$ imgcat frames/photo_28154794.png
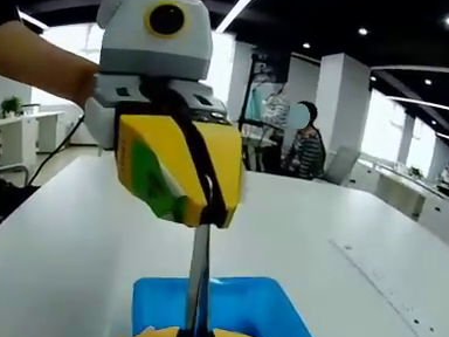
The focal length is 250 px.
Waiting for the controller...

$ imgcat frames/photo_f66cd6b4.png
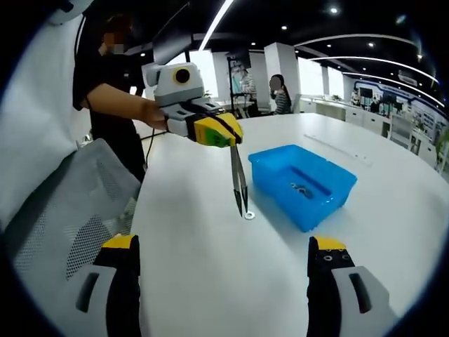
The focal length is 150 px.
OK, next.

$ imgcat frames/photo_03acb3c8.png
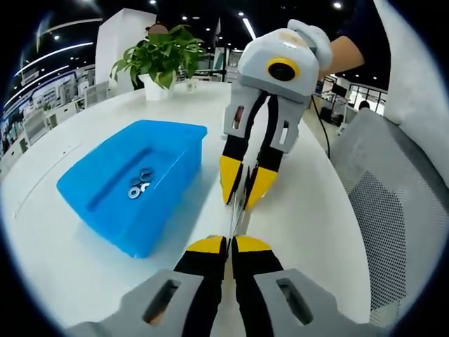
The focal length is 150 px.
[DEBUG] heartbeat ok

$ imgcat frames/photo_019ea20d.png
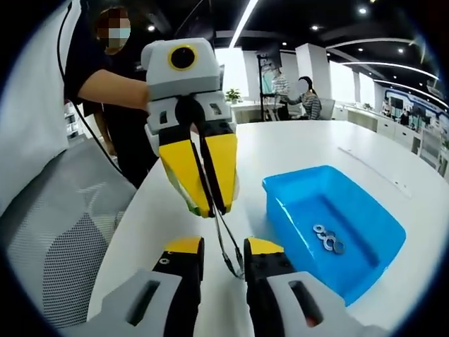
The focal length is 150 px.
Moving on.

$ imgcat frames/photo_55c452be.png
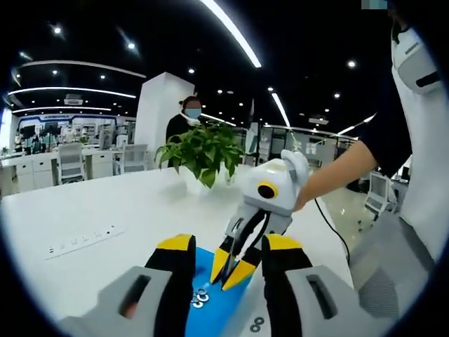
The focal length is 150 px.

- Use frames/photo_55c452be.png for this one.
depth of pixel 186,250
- 7.9 cm.
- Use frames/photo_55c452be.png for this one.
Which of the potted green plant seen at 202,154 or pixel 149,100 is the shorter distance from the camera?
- The potted green plant seen at 202,154.
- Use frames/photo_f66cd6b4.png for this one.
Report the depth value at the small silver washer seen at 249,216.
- 21.1 cm.
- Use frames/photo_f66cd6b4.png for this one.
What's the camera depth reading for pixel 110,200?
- 23.6 cm.
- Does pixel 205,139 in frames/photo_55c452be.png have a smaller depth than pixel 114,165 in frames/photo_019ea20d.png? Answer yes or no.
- No.
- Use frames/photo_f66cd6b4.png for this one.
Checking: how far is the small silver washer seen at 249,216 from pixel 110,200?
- 27.8 cm.
